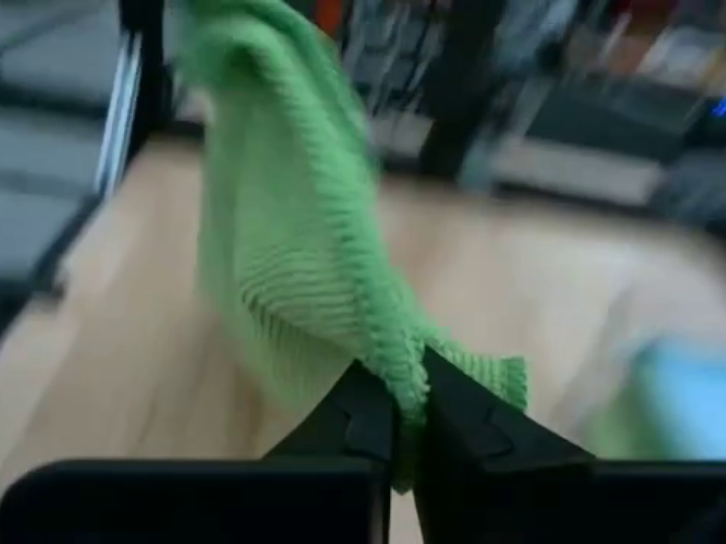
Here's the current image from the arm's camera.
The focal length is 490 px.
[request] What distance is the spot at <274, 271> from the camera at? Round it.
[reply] Somewhere near 5 inches.
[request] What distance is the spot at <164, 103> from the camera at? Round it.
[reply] Somewhere near 21 inches.
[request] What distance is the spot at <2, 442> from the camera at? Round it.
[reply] Somewhere near 10 inches.
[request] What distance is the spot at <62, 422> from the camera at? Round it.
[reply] Somewhere near 11 inches.
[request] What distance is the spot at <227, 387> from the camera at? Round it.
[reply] Somewhere near 13 inches.
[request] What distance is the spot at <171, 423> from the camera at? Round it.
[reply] Somewhere near 12 inches.
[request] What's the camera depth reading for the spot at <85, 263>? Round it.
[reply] 15 inches, roughly.
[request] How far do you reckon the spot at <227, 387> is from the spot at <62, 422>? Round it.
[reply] About 4 inches apart.
